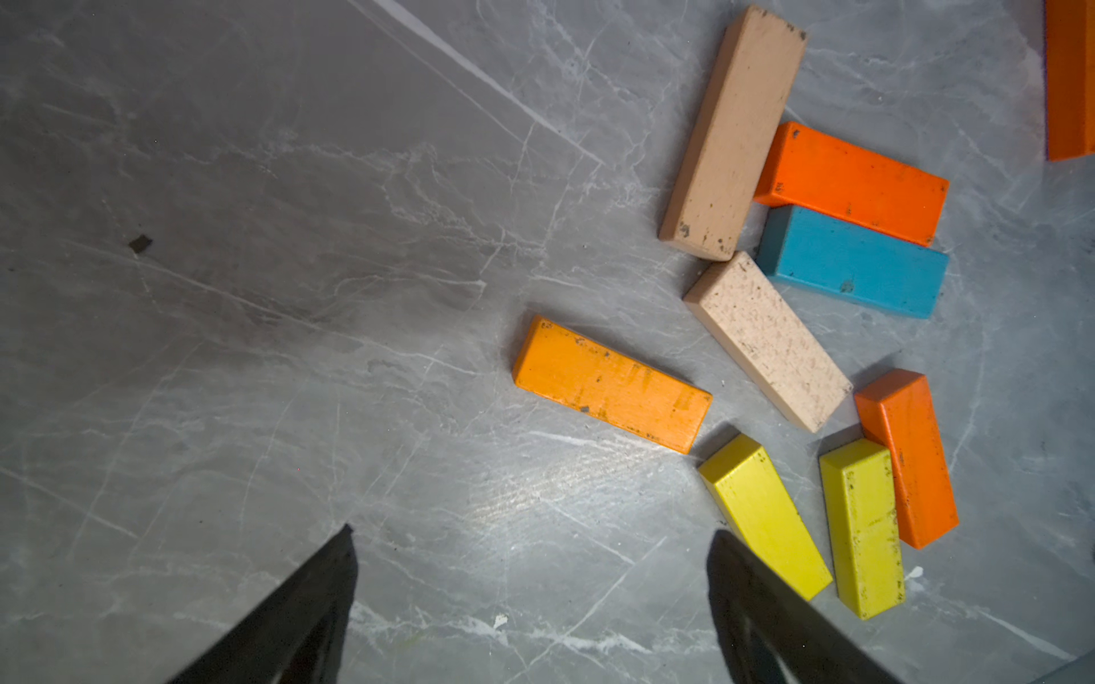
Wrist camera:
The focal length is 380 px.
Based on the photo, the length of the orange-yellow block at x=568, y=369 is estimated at 3 in.
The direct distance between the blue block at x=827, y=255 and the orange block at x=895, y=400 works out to 3 in.
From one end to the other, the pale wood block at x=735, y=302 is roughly 4 in.
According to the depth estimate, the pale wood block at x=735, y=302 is 6 in from the camera.
